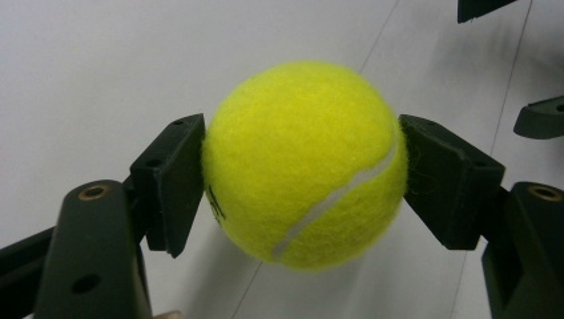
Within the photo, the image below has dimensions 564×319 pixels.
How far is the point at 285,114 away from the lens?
81 millimetres

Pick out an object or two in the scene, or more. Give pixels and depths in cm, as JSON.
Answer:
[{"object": "tennis ball", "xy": [306, 162], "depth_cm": 7.7}]

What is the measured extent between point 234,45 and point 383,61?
0.10 metres

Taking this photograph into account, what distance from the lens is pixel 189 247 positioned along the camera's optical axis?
13.3 centimetres

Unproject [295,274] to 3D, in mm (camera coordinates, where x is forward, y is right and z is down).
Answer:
(135, 7, 54)

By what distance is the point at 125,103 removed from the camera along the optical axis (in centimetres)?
15.5

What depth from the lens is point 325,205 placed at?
0.08 m

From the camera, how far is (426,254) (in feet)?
0.48

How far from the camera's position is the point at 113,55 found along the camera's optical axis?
166 mm

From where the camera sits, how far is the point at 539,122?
124 millimetres

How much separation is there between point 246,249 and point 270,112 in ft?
0.14

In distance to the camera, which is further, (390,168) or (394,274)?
(394,274)

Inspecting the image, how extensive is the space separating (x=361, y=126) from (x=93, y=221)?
0.07 meters

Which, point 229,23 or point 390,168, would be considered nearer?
point 390,168

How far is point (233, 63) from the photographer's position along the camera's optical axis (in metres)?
0.17

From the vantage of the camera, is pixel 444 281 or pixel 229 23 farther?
pixel 229 23

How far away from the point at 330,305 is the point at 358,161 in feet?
0.28

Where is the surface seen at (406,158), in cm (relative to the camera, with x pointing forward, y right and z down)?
(9.3, 4.0, 0.0)
